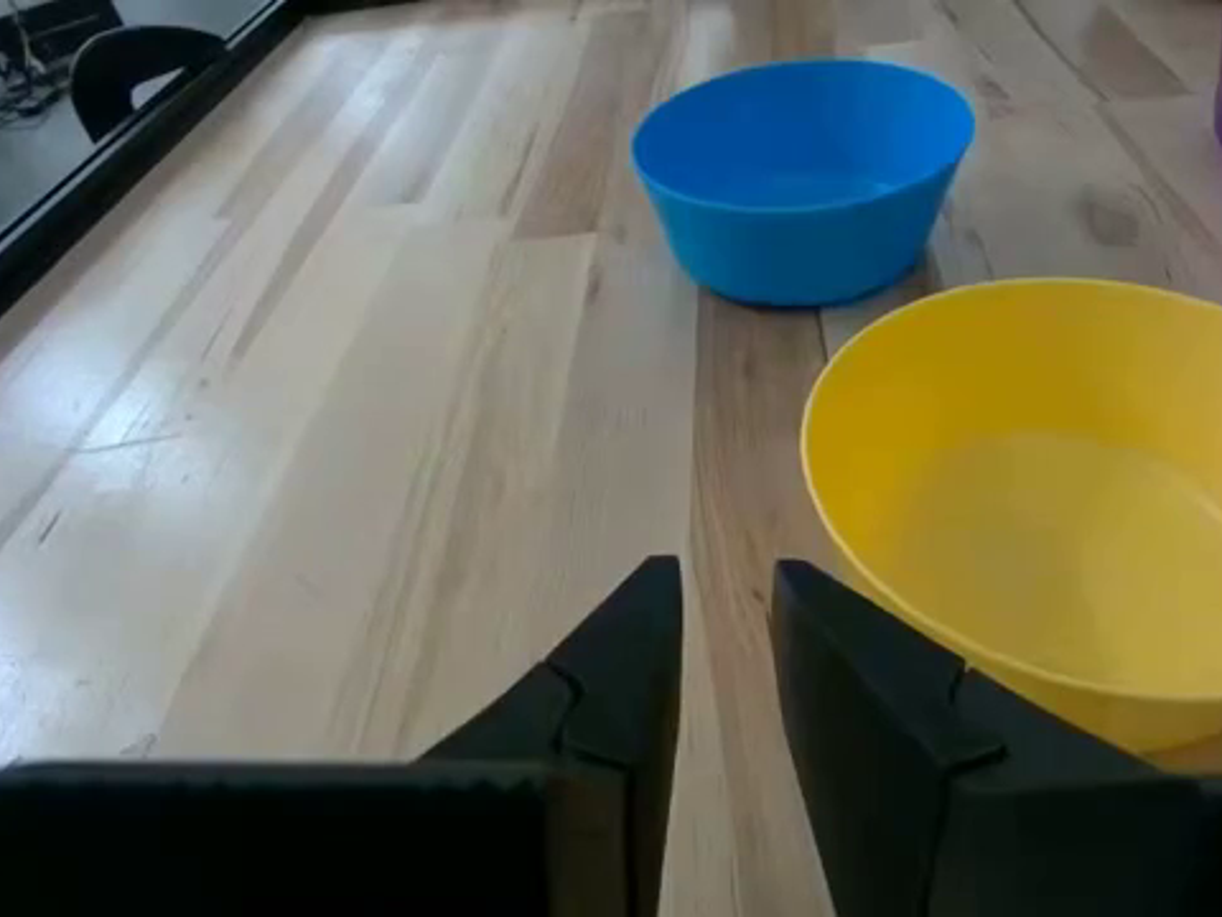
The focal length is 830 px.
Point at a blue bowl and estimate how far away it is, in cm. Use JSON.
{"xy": [793, 156], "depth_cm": 34.7}
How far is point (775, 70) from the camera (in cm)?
33.2
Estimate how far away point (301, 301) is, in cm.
34.4
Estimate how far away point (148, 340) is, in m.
0.340
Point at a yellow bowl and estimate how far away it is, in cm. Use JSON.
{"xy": [1126, 495], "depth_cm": 21.4}
